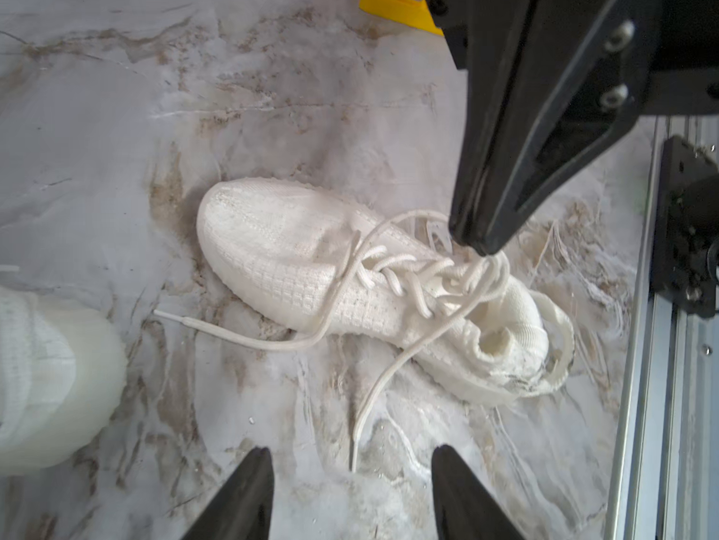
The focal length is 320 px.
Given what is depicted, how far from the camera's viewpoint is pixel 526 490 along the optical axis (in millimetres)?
224

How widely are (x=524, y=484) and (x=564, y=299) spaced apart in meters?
0.147

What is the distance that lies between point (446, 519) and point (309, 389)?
132 mm

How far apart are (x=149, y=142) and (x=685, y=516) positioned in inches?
19.25

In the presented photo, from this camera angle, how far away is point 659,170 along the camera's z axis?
0.383 meters

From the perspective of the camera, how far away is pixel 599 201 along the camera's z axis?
0.337m

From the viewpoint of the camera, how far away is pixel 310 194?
20.4 centimetres

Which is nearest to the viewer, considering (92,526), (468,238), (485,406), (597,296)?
(468,238)

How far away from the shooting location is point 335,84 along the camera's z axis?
0.277 meters

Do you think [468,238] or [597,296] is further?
[597,296]

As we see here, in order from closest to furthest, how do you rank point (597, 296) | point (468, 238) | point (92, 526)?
point (468, 238) < point (92, 526) < point (597, 296)

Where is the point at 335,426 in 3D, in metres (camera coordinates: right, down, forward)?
(-0.015, 0.093, 0.198)

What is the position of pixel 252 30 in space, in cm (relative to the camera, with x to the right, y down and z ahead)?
(-8.8, -18.4, 26.8)

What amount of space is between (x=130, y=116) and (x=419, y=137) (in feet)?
0.723

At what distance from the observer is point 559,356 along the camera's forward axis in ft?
0.622

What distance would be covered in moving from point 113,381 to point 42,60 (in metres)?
0.207

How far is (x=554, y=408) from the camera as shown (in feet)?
0.820

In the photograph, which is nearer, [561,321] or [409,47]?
[561,321]

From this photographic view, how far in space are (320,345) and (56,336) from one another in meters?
0.131

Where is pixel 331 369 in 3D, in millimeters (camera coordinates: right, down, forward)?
(-19, 61, 207)

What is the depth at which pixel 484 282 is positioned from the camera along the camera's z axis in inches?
6.71

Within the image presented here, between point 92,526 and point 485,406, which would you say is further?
point 485,406

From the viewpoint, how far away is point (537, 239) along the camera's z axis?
0.970 ft
